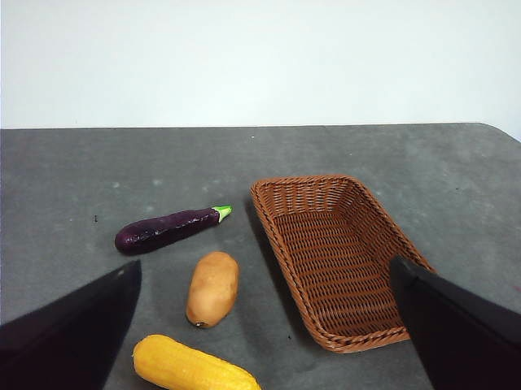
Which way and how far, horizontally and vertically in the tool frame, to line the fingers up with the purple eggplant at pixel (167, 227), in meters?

left 0.137 m; down 0.148 m

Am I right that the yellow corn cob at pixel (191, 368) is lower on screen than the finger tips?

yes

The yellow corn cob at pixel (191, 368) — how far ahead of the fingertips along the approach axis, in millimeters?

approximately 158 mm

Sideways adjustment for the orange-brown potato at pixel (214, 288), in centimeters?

left 5.8 cm

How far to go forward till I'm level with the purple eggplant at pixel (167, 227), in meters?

approximately 0.347 m

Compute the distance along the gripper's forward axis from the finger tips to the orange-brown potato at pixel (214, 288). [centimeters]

approximately 23.6 cm

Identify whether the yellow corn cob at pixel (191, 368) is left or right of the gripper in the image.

left

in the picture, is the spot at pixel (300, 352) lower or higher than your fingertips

lower

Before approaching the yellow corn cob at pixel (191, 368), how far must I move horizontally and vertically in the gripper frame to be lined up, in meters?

left 0.071 m; down 0.206 m

